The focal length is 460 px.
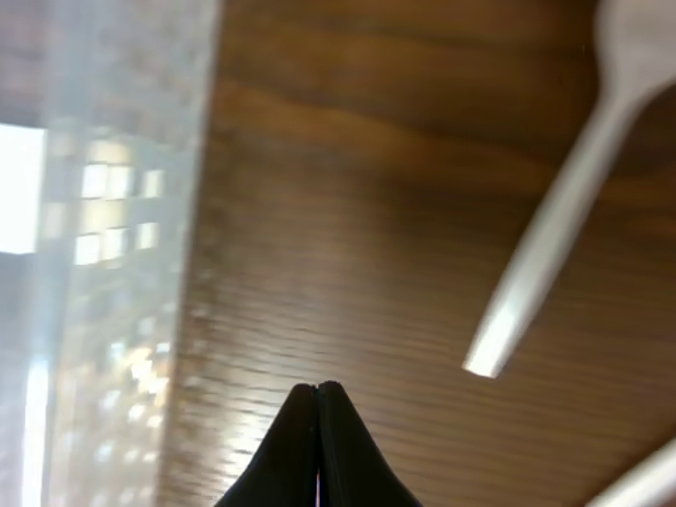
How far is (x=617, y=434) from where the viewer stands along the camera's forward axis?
0.557ft

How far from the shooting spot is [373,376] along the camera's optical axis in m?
0.168

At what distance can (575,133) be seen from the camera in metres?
0.157

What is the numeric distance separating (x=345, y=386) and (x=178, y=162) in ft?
0.333

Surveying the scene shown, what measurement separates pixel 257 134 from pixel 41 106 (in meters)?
0.079

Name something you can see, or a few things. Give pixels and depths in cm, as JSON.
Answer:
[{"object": "white spoon handle", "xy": [555, 268], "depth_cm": 16.3}, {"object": "white basket", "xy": [48, 254], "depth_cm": 16.3}]

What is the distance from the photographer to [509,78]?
15.5cm

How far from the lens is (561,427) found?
0.170 meters

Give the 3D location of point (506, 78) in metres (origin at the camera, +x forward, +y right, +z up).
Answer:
(0.155, 0.056, 0.059)

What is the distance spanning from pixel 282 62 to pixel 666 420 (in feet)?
0.608

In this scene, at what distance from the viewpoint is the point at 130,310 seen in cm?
16.7

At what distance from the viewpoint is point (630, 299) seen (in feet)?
0.538

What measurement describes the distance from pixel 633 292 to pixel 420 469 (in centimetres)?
9.9

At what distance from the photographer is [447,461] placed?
17.2 centimetres

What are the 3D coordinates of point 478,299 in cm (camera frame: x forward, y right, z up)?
(16.5, 4.9, -1.6)
